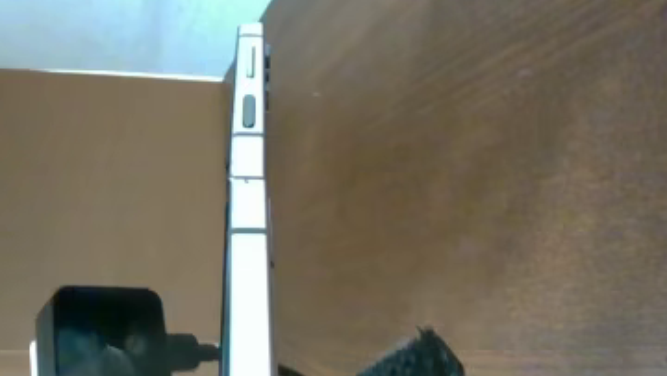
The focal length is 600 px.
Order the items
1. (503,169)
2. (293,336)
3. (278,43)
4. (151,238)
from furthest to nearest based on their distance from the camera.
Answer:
(151,238) > (278,43) > (293,336) > (503,169)

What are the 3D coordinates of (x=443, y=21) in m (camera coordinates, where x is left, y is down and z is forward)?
(-0.067, -0.103, 0.385)

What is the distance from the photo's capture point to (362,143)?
485 millimetres

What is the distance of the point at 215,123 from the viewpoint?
889 mm

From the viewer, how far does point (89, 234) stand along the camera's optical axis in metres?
0.80

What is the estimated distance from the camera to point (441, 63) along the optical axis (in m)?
0.39

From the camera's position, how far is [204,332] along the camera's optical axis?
2.733ft

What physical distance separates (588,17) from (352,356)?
306 mm

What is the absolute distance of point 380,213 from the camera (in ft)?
1.48

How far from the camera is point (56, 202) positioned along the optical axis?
788mm

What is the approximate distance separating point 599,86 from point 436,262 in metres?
0.15

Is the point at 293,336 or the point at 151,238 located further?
the point at 151,238

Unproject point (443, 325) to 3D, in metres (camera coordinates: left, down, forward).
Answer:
(-0.066, 0.083, 0.372)

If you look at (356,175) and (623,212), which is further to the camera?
(356,175)

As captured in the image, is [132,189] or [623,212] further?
[132,189]

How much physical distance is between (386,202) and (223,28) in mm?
421

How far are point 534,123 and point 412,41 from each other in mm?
136

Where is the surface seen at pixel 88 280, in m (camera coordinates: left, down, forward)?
(0.337, 0.127, 0.788)

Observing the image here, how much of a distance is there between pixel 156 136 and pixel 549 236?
66.9 cm

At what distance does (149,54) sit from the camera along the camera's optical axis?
0.81 meters

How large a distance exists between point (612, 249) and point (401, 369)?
131mm

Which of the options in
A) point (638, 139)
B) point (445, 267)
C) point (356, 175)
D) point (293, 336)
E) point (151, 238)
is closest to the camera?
point (638, 139)

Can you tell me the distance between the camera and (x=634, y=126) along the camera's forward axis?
25.8cm
